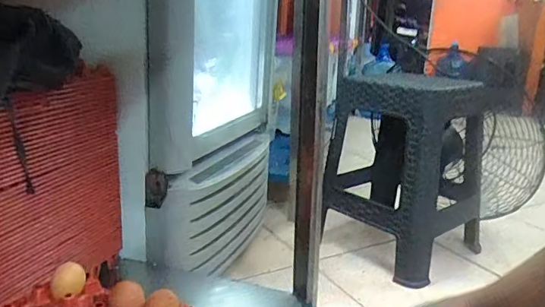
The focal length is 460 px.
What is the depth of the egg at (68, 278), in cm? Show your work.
Opposite edges: (68, 261), (68, 296)
Physical size: about 4.5 cm
Apparent size = 296 - 261 = 35 px
Depth = focal length * physical size / apparent size = 460 * 4.5 / 35 = 59.1 cm
